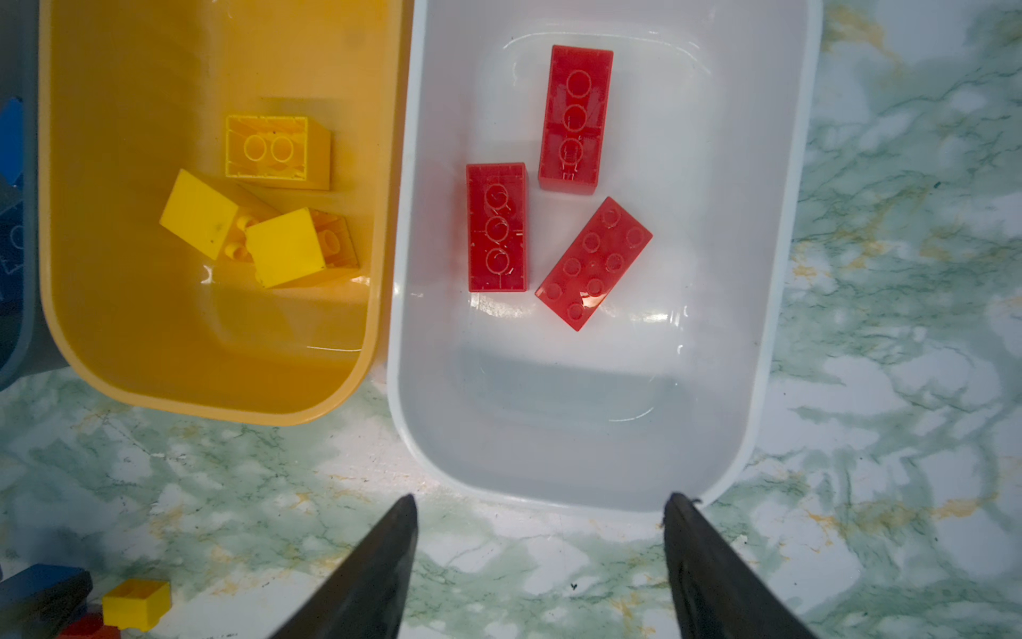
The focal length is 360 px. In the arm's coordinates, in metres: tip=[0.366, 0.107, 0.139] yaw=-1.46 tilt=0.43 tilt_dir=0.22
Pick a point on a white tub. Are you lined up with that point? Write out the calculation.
White tub: at (553, 442)
Where the gripper would land: (543, 391)
Gap right in the image ~ 0.006 m
Gap up in the image ~ -0.027 m
Image right, in the arm's axes = (cos(yaw), sin(yaw)) = (cos(-1.46), sin(-1.46)) = (0.111, -0.994)
Image up, in the arm's axes = (-sin(yaw), cos(yaw)) = (0.994, 0.111)
Move = gap right * image right + gap up * image up = 0.006 * (0.111, -0.994) + (-0.027) * (0.994, 0.111) = (-0.026, -0.009) m
New position = tip + move = (0.366, 0.107) + (-0.026, -0.009) = (0.340, 0.098) m
Length of the move = sqrt((-0.026)**2 + (-0.009)**2) = 0.028 m
Lined up (within 0.02 m)? 0.028 >= 0.02, so no
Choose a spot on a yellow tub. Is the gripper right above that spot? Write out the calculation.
Yellow tub: at (138, 332)
Where the gripper would land: (543, 391)
Gap right in the image ~ -0.220 m
Gap up in the image ~ 0.037 m
Image right, in the arm's axes = (cos(yaw), sin(yaw)) = (cos(-1.46), sin(-1.46)) = (0.111, -0.994)
Image up, in the arm's axes = (-sin(yaw), cos(yaw)) = (0.994, 0.111)
Move = gap right * image right + gap up * image up = -0.220 * (0.111, -0.994) + 0.037 * (0.994, 0.111) = (0.012, 0.223) m
New position = tip + move = (0.366, 0.107) + (0.012, 0.223) = (0.378, 0.330) m
Length of the move = sqrt(0.012**2 + 0.223**2) = 0.223 m
Lined up (within 0.02 m)? 0.223 >= 0.02, so no
